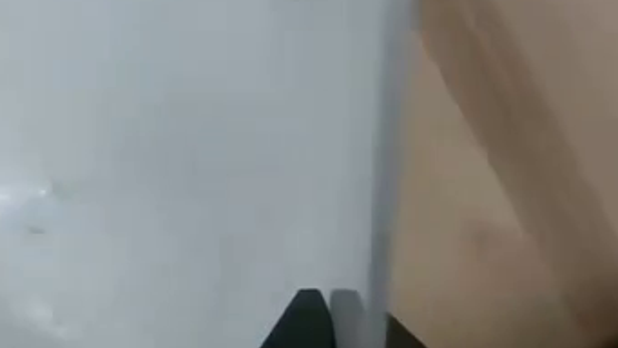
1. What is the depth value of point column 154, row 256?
About 18.3 cm
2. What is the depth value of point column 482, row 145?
About 17.3 cm
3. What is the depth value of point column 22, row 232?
About 18.1 cm
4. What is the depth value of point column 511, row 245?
About 18.2 cm
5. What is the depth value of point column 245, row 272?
About 18.5 cm
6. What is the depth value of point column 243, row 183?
About 17.6 cm
